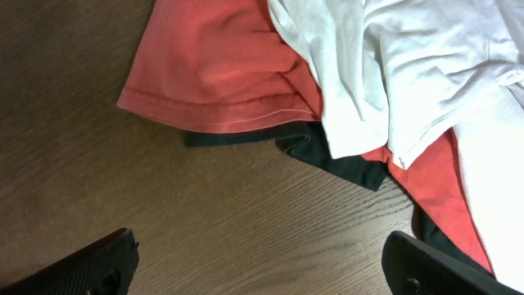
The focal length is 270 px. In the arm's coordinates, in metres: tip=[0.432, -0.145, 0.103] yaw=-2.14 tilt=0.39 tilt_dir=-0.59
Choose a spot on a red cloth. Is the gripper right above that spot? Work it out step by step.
Red cloth: pixel (221, 80)
Going straight down, the gripper lands at: (259, 186)
Gap right in the picture ≈ -0.028 m
Gap up in the picture ≈ 0.079 m
Picture right, in the arm's axes = (cos(yaw), sin(yaw)) = (cos(-2.14), sin(-2.14)) = (-0.539, -0.842)
Picture up, in the arm's axes = (-sin(yaw), cos(yaw)) = (0.842, -0.539)
Move = gap right × picture right + gap up × picture up = -0.028 × (-0.539, -0.842) + 0.079 × (0.842, -0.539) = (0.082, -0.019) m
Goal = tip + move = (0.432, -0.145) + (0.082, -0.019) = (0.514, -0.164) m
Length of the move = √(0.082² + (-0.019)²) = 0.084 m
Lined up (within 0.02 m)? 0.084 ≥ 0.02, so no
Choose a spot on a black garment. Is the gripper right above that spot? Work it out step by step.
Black garment: pixel (299, 136)
Going straight down, the gripper lands at: (259, 186)
Gap right in the picture ≈ 0.029 m
Gap up in the picture ≈ 0.039 m
Picture right, in the arm's axes = (cos(yaw), sin(yaw)) = (cos(-2.14), sin(-2.14)) = (-0.539, -0.842)
Picture up, in the arm's axes = (-sin(yaw), cos(yaw)) = (0.842, -0.539)
Move = gap right × picture right + gap up × picture up = 0.029 × (-0.539, -0.842) + 0.039 × (0.842, -0.539) = (0.017, -0.045) m
Goal = tip + move = (0.432, -0.145) + (0.017, -0.045) = (0.449, -0.190) m
Length of the move = √(0.017² + (-0.045)²) = 0.048 m
Lined up (within 0.02 m)? 0.048 ≥ 0.02, so no
